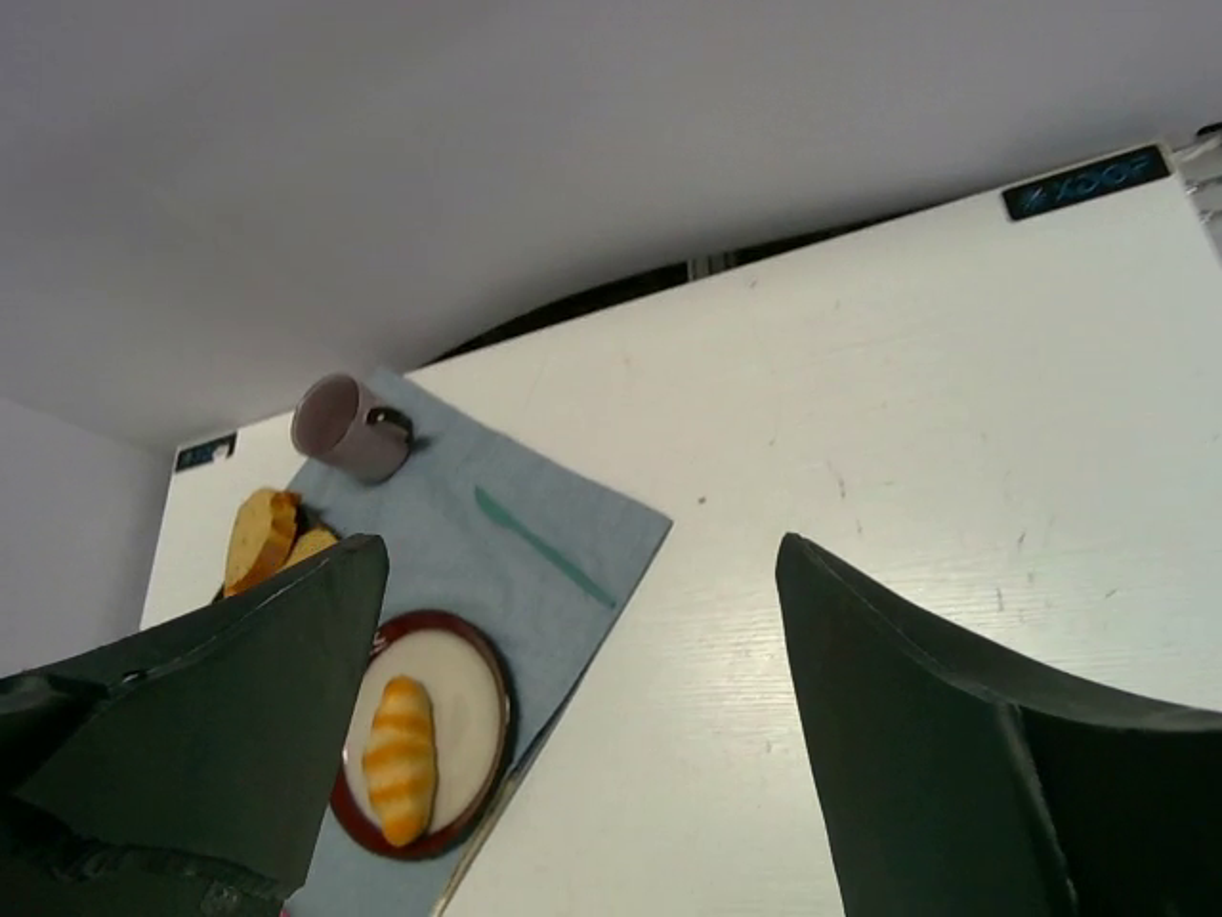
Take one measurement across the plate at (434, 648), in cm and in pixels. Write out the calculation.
Actual size ≈ 19.6 cm
Edge pixels: (395, 857), (464, 620)
Apparent size = √((464 − 395)² + (857 − 620)²) = 247 px
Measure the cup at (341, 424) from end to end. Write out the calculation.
Actual size ≈ 11.9 cm
Edge pixels: (302, 398), (400, 464)
Apparent size = √((400 − 302)² + (464 − 398)²) = 118 px
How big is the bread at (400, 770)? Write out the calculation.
Actual size ≈ 13.1 cm
Edge pixels: (400, 677), (400, 845)
Apparent size = 845 − 677 = 168 px
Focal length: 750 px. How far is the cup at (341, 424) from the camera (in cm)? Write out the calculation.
Distance = focal length × actual size / apparent size = 750 × 11.9 / 118 = 75.6 cm
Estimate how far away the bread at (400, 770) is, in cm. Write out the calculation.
Distance = focal length × actual size / apparent size = 750 × 13.1 / 168 = 58.5 cm
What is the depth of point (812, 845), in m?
0.491
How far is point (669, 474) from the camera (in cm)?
64.0
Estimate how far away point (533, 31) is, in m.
0.493
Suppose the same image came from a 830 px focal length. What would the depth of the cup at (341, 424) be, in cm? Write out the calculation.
Distance = focal length × actual size / apparent size = 830 × 11.9 / 118 = 83.7 cm
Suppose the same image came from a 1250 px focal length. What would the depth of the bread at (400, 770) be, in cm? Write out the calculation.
Distance = focal length × actual size / apparent size = 1250 × 13.1 / 168 = 97.5 cm
